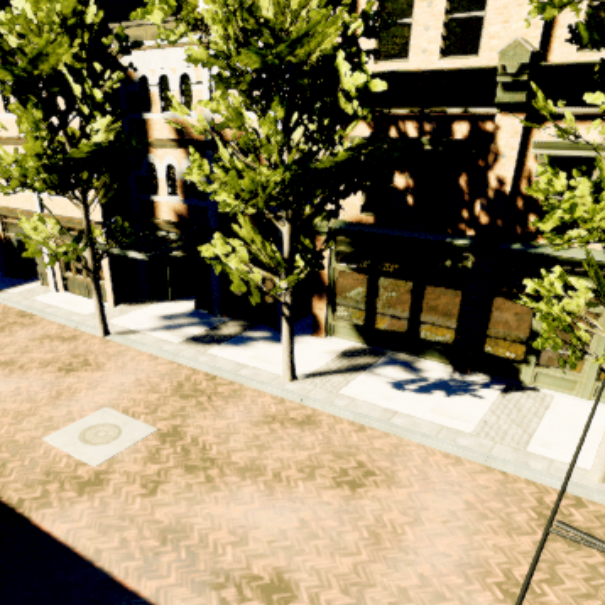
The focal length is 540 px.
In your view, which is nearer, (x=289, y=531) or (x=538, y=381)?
(x=289, y=531)

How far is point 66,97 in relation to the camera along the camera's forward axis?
15.5 meters

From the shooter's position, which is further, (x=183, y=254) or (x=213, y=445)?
(x=183, y=254)

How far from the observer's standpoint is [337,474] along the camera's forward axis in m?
11.9

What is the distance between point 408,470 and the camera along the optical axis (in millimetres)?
12107

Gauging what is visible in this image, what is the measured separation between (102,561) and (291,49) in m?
10.6

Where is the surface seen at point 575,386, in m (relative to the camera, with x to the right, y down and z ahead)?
(7.43, 2.44, 15.43)

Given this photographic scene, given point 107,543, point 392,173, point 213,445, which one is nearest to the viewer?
point 107,543

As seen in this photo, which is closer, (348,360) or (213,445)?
(213,445)

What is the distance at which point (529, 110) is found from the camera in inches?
572

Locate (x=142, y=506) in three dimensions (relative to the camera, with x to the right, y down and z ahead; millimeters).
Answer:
(-3332, 4262, 10471)

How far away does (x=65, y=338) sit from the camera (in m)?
18.9

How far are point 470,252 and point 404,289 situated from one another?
2.35 metres

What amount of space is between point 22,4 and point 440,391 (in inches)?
641

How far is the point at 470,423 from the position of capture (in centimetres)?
1396

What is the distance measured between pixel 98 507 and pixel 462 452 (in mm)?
8346

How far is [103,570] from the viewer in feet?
28.7

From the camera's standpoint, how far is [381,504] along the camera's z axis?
35.8ft

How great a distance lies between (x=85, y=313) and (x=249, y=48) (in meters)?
13.4

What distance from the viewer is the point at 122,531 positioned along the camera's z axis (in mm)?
9731

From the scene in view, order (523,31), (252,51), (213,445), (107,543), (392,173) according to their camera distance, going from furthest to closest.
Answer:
(392,173), (523,31), (213,445), (252,51), (107,543)

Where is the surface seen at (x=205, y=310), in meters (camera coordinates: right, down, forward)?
(-3.94, 0.44, 21.64)

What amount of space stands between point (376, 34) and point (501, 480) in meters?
10.6
